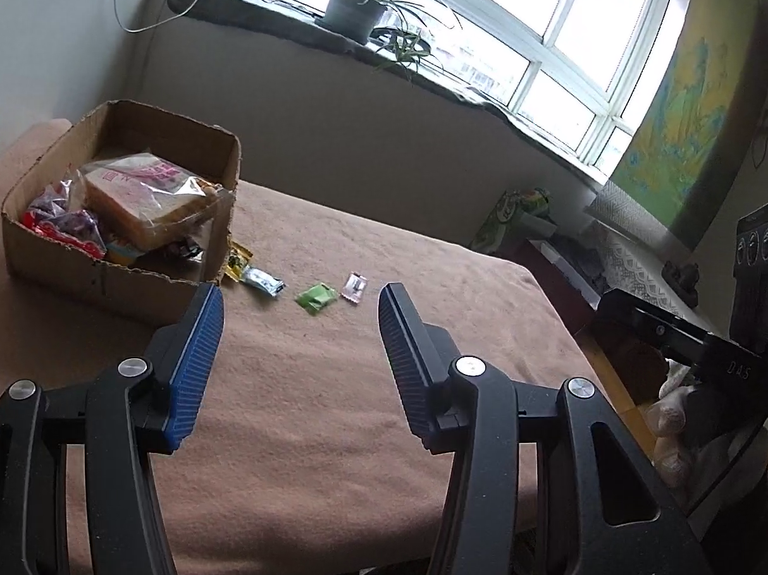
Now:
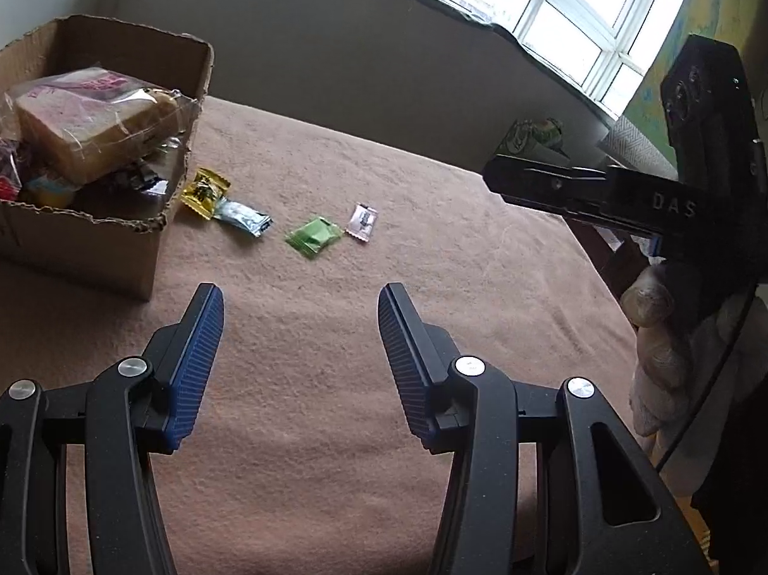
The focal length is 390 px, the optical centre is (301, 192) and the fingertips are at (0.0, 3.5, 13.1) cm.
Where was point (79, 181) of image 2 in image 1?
[144, 248]
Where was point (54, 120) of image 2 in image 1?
[125, 200]
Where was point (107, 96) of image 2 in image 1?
[166, 185]
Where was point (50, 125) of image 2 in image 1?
[124, 205]
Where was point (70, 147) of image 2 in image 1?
[143, 224]
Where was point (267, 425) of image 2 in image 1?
[280, 428]
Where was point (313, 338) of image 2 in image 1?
[314, 372]
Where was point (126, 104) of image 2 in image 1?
[184, 196]
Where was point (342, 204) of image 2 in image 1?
[339, 273]
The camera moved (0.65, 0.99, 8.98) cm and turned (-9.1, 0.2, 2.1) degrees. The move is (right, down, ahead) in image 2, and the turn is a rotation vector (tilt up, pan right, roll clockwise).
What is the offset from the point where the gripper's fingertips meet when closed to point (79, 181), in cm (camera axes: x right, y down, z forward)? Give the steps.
Match in image 1: (144, 248)
Lens distortion: too large to triangulate
Estimated depth: about 19.9 cm
Right of the camera: about -12.8 cm
Down from the camera: about -0.6 cm
From the fingertips = (right, down, depth) - fingertips = (-12.8, -0.6, 19.9) - (0.0, 3.5, 13.1) = (-12.8, -4.1, 6.8) cm
Between the fingers? no
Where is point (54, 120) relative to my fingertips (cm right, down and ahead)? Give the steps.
Match in image 1: (125, 200)
Lens distortion: too large to triangulate
Estimated depth: about 19.8 cm
Right of the camera: about -14.9 cm
Down from the camera: about -4.3 cm
From the fingertips = (right, down, depth) - fingertips = (-14.9, -4.3, 19.8) - (0.0, 3.5, 13.1) = (-14.9, -7.8, 6.7) cm
Between the fingers? no
